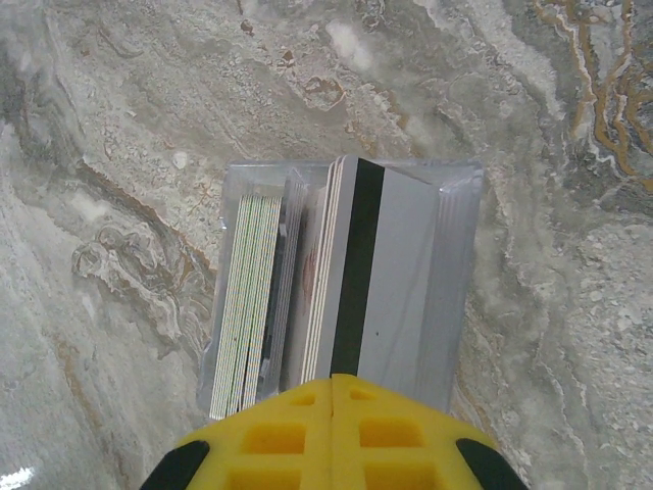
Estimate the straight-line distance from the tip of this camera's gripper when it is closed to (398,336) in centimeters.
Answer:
4.8

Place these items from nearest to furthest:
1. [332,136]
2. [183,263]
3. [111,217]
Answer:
[332,136], [183,263], [111,217]

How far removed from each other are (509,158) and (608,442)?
0.114 meters

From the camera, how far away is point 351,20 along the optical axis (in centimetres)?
19.4

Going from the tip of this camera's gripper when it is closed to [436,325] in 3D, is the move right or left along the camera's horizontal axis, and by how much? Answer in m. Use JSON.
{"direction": "right", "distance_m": 0.045}

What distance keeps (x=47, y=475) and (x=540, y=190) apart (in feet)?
1.126

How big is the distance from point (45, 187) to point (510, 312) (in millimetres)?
308

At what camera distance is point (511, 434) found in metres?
0.158

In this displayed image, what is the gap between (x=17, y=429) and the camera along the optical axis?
0.280 metres

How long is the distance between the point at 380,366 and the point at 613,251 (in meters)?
0.099

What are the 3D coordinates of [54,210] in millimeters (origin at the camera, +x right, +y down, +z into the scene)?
(-191, -24, 275)

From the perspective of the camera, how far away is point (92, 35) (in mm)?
268

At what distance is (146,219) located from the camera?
0.790 feet

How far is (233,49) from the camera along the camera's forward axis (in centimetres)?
22.1

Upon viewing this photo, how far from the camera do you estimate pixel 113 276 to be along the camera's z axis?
0.250 metres

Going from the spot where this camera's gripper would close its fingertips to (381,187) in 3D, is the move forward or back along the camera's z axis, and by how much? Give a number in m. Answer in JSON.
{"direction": "forward", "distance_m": 0.026}

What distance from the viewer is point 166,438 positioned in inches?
8.95

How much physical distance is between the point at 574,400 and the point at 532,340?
2.6 cm

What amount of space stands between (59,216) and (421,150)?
0.248 meters

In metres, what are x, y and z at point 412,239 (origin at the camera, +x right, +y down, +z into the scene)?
(0.029, -0.002, 0.134)

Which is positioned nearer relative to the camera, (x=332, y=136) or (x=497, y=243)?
(x=497, y=243)

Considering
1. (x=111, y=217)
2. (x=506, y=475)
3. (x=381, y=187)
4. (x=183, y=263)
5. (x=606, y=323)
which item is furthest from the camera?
(x=111, y=217)

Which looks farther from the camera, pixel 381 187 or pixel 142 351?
pixel 142 351

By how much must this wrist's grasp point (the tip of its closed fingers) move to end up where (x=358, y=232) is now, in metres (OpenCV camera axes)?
(0.008, -0.039, 0.023)

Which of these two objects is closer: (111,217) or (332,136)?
(332,136)

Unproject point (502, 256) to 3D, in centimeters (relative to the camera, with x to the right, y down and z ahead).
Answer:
(7.1, 0.5, 16.2)

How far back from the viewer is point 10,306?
29.0cm
